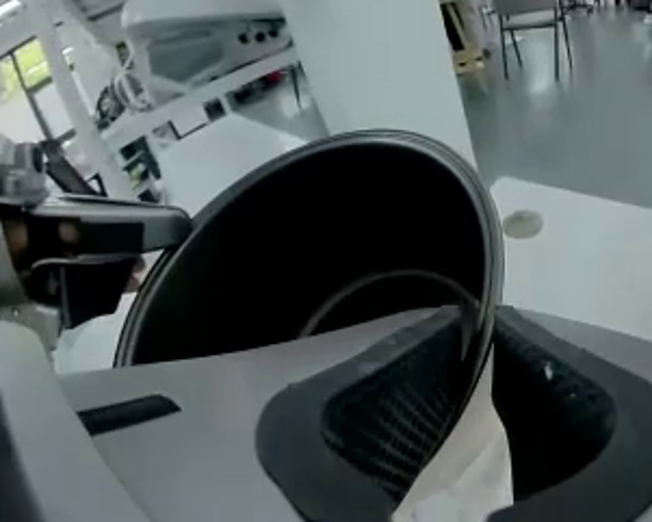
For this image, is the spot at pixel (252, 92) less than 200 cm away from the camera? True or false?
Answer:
False.
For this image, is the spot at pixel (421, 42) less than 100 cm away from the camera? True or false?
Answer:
True.
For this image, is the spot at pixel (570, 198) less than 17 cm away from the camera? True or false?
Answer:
False.
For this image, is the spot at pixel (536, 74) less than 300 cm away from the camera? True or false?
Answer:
True.
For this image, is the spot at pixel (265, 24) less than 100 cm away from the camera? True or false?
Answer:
True.
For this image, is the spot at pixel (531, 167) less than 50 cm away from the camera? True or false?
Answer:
False.
